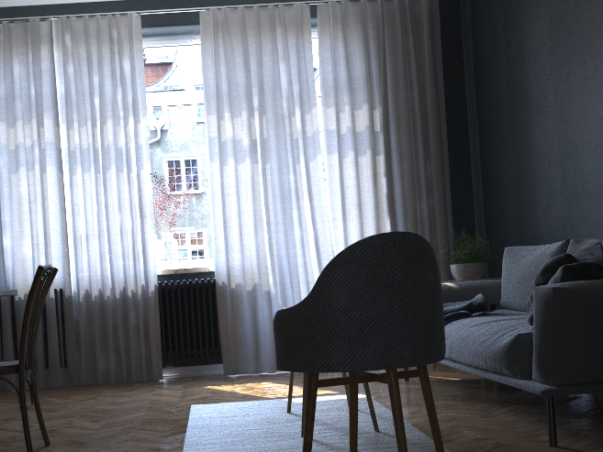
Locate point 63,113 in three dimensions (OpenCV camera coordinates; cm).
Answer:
(-178, -85, 606)

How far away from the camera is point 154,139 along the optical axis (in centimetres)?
651

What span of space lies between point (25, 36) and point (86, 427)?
3.36 metres

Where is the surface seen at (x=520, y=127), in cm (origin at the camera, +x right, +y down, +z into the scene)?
(143, -64, 554)

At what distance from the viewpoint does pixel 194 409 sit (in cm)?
442

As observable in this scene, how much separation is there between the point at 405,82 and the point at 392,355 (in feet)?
12.9

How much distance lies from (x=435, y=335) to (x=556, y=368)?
1.70ft

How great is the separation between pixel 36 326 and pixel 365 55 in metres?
3.71

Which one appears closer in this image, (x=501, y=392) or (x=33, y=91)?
(x=501, y=392)

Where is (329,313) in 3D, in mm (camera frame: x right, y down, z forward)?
(94, 291, 2719)

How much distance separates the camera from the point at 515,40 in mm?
5569

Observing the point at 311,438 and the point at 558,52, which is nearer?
the point at 311,438

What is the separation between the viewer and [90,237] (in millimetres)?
5972

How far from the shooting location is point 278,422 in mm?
3841

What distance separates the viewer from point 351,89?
20.6 feet

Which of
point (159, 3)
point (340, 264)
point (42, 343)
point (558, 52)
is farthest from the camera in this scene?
point (159, 3)

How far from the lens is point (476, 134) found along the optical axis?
6.41 m

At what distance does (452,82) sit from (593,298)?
12.7ft

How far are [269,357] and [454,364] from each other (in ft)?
7.43

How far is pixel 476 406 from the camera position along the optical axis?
13.2ft

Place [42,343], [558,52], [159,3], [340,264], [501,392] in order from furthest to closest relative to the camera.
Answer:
[159,3] > [42,343] > [558,52] > [501,392] > [340,264]

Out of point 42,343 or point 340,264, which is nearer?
point 340,264

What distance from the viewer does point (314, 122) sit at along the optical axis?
626 centimetres
